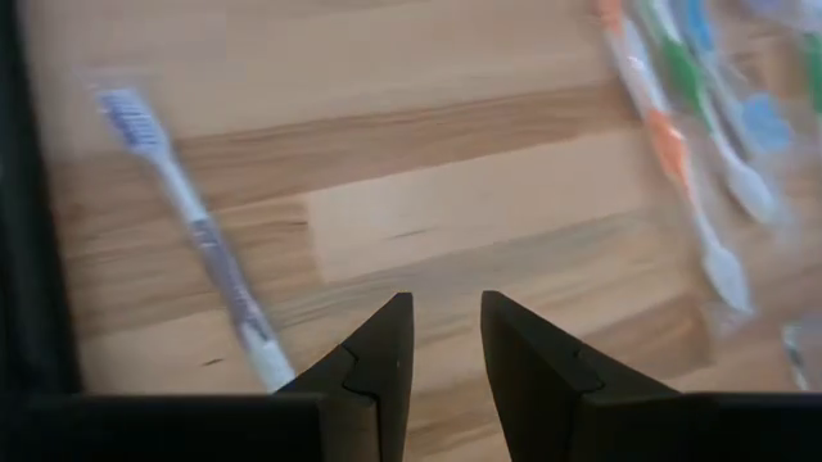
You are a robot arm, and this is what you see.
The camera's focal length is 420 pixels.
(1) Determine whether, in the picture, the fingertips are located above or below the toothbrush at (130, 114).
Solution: Below
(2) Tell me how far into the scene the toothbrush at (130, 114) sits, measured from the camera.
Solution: 18.8cm
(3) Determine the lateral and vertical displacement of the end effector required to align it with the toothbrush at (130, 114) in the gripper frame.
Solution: Left 14.0cm, up 4.3cm
